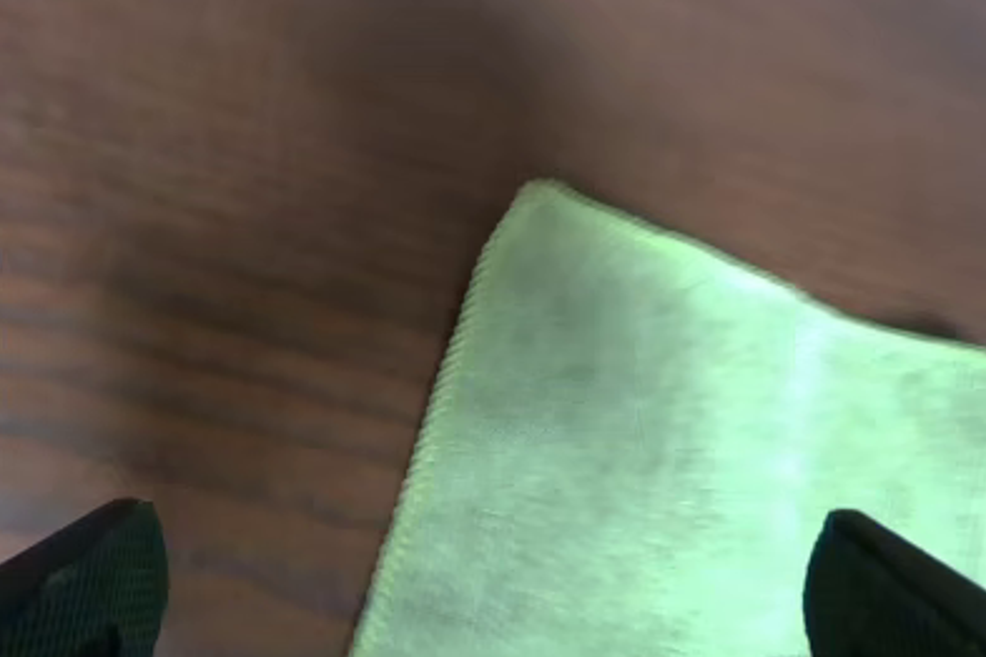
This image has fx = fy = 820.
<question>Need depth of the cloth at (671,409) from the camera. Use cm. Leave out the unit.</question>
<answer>21.1</answer>
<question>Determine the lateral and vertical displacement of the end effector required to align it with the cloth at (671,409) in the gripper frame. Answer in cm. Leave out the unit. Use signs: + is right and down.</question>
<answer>+5.0, +5.5</answer>
